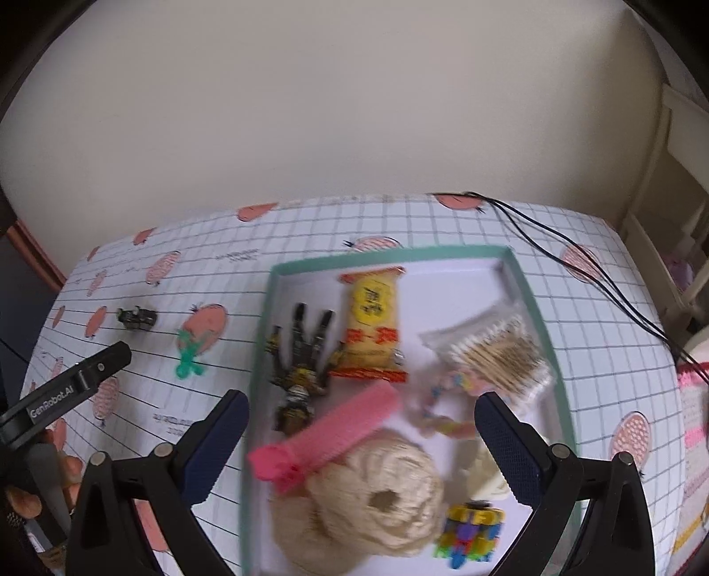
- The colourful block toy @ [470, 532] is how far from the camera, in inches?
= 4.2
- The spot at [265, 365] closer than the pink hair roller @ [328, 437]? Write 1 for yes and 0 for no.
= 0
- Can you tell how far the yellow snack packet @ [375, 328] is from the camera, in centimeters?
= 20.1
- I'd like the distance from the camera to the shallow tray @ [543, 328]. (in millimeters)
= 178
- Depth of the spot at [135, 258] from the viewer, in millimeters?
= 376
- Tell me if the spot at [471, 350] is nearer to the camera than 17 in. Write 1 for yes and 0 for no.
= 1
